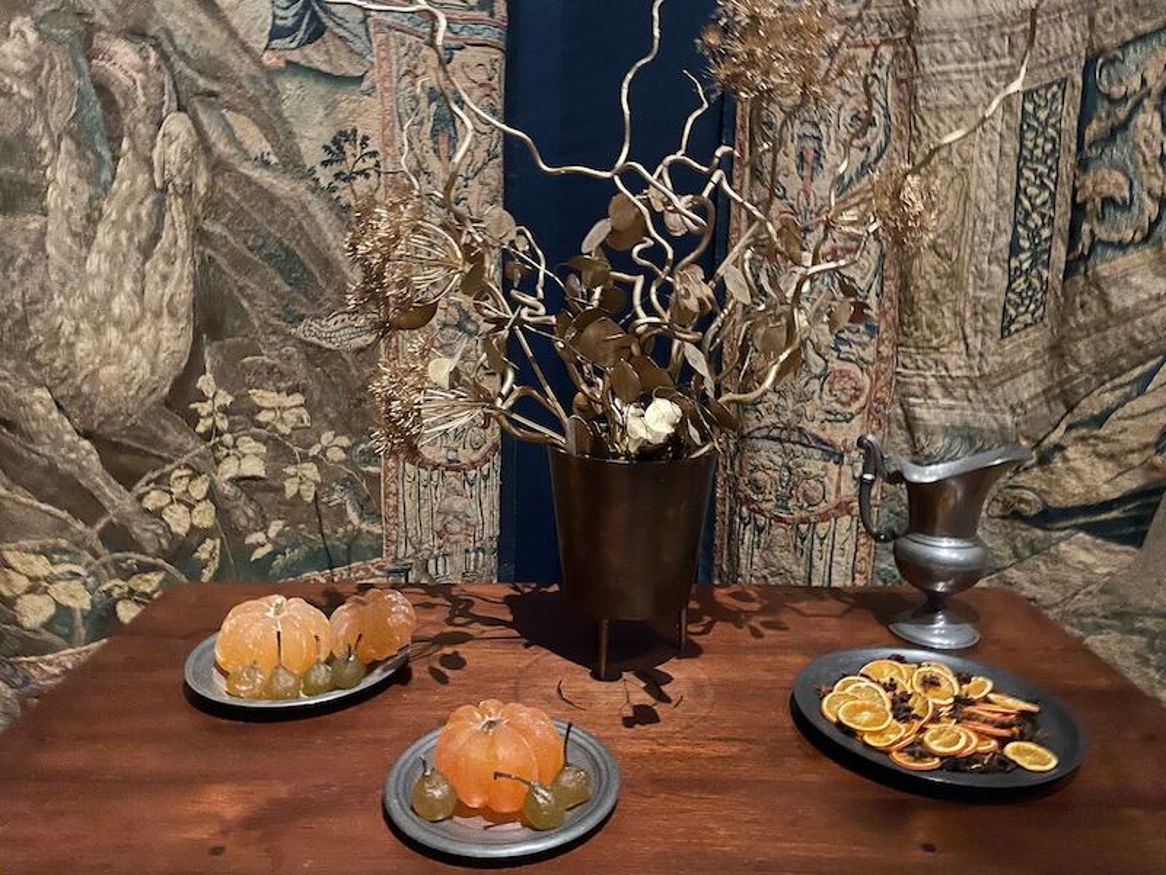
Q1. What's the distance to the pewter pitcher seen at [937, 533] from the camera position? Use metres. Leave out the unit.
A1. 1.439

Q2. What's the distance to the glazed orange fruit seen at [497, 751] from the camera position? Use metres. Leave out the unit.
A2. 1.139

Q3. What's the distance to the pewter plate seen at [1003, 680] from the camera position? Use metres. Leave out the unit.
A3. 1.329

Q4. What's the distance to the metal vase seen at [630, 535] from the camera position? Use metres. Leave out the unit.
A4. 1.302

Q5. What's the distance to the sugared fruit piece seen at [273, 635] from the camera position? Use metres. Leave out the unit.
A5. 1.316

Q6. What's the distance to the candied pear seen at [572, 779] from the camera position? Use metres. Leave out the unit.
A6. 1.150

